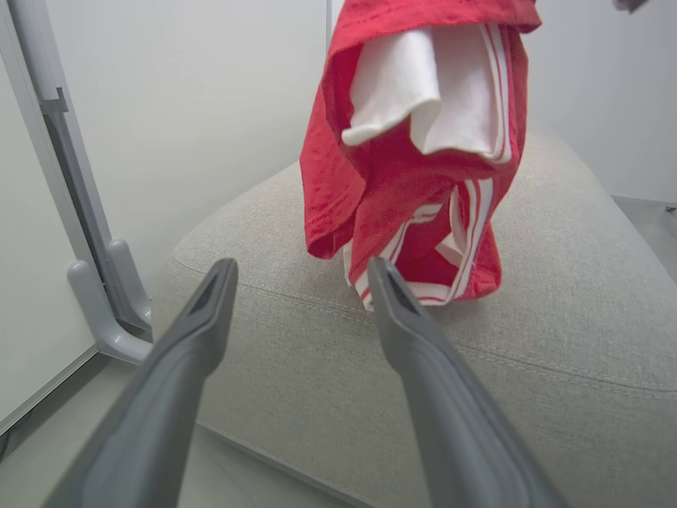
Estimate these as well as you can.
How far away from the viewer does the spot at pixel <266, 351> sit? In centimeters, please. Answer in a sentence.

In camera coordinates, the spot at pixel <266, 351> has a depth of 32.3cm.

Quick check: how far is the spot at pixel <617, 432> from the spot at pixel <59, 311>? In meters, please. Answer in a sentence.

The distance separating the spot at pixel <617, 432> and the spot at pixel <59, 311> is roughly 0.695m.

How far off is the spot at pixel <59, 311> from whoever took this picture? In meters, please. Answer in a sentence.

The z-distance from the camera to the spot at pixel <59, 311> is 0.518m.

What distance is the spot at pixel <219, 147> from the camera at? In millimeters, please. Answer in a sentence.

The spot at pixel <219, 147> is at a depth of 811mm.

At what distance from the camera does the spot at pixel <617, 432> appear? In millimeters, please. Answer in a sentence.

In this image, the depth of the spot at pixel <617, 432> is roughly 239mm.

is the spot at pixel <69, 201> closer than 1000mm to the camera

Yes.

